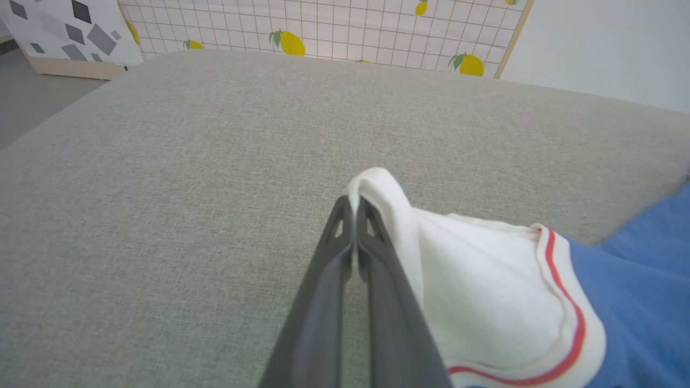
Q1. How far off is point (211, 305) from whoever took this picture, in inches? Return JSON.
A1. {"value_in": 5.4}

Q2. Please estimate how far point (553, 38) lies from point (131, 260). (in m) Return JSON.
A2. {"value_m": 1.295}

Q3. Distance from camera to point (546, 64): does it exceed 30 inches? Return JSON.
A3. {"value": true}

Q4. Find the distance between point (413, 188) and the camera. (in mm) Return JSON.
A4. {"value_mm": 196}

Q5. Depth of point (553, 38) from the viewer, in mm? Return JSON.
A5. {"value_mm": 905}

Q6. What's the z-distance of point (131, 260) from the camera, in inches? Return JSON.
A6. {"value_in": 5.9}

